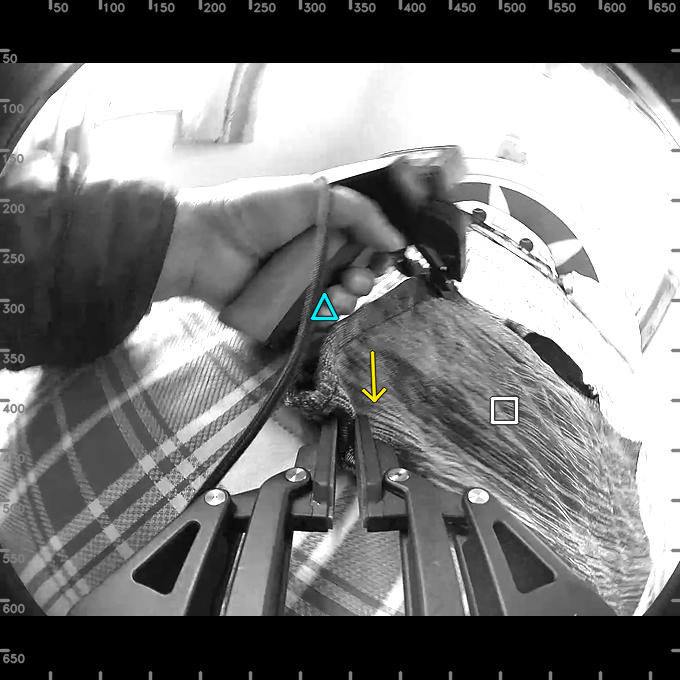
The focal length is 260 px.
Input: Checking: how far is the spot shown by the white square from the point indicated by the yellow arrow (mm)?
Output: 99 mm.
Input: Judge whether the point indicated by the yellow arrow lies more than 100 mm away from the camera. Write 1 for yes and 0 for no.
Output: 1
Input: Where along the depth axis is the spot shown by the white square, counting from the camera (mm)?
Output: 158 mm.
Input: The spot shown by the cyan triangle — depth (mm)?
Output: 146 mm.
